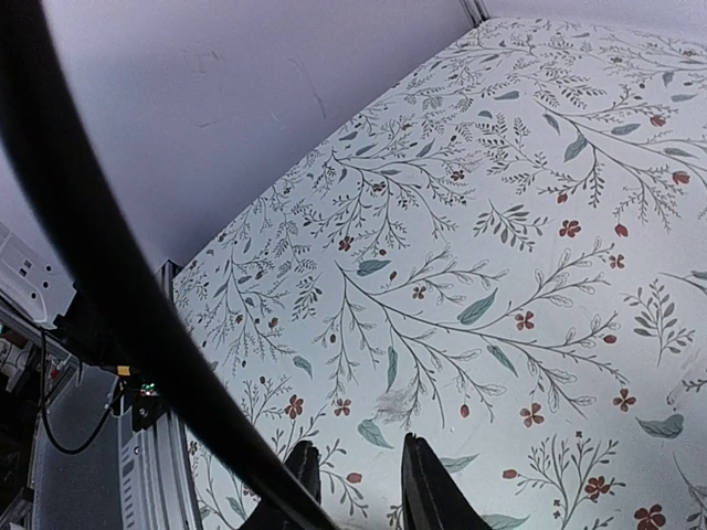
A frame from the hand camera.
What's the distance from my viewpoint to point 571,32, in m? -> approx. 0.385 meters
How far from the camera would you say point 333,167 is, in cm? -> approx. 47.7 centimeters
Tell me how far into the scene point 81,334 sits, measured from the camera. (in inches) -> approx. 13.0 inches
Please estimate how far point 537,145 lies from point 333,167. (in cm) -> approx. 26.0 centimeters
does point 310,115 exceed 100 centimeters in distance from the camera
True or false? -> false
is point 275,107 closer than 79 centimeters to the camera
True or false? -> true
